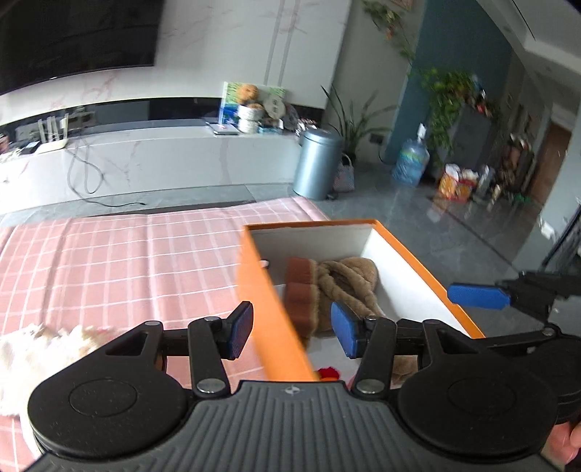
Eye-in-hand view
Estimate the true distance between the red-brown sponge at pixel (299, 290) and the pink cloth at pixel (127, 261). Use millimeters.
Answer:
270 mm
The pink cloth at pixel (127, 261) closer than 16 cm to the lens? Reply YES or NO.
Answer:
NO
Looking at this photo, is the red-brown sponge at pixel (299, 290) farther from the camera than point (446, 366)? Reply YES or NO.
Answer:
YES
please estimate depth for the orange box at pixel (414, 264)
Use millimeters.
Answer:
323 mm
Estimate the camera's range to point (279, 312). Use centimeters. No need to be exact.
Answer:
21 cm
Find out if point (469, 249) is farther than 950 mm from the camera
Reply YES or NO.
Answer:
YES
